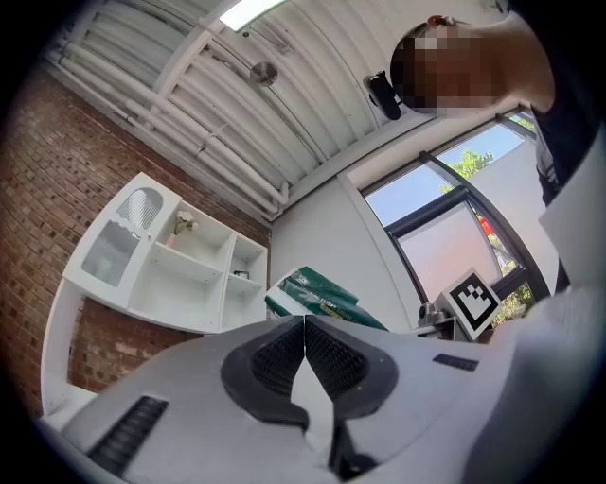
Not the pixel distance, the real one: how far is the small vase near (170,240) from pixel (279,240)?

about 47.6 in

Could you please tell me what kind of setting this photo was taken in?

It was taken indoors, in a room with a brick wall, a white ceiling and large windows.

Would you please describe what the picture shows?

A wide-angle view from a gripper shows a white shelving unit against a brick wall, a green and white package, a black and white square marker, and a person with a blurred face near the windows.

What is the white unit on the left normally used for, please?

Storing and displaying things

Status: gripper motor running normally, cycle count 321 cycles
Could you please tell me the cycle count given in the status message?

The cycle count is 321 cycles.

